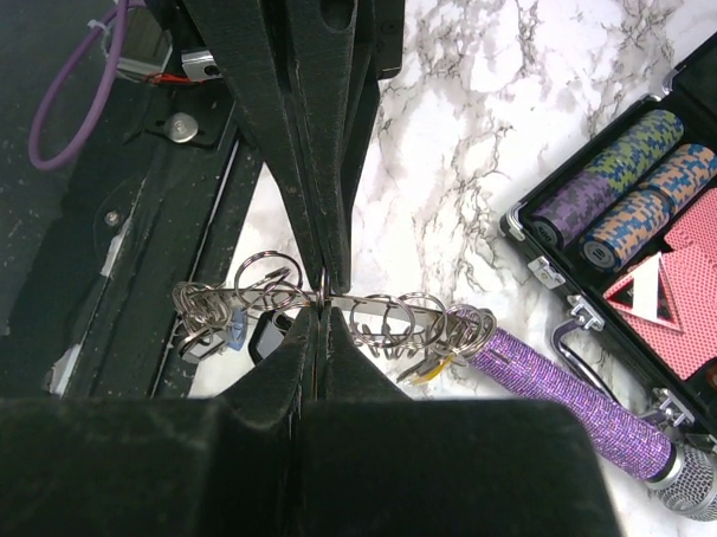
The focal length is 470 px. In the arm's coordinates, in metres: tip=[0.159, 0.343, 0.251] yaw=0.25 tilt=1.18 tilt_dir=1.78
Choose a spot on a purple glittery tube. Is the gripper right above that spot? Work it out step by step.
Purple glittery tube: pixel (624, 439)
Spot straight below the gripper: (306, 368)
Error right in the picture ≈ 0.233 m
Error up in the picture ≈ -0.055 m
Picture right, in the arm's axes = (cos(yaw), sin(yaw)) = (cos(0.25), sin(0.25)) = (0.969, 0.247)
Picture up, in the arm's axes = (-sin(yaw), cos(yaw)) = (-0.247, 0.969)
Move = error right × picture right + error up × picture up = 0.233 × (0.969, 0.247) + (-0.055) × (-0.247, 0.969) = (0.239, 0.004) m
Goal = tip + move = (0.159, 0.343) + (0.239, 0.004) = (0.398, 0.347) m
Distance to move = √(0.239² + 0.004²) = 0.239 m
Lined up (within 0.02 m)? 0.239 ≥ 0.02, so no
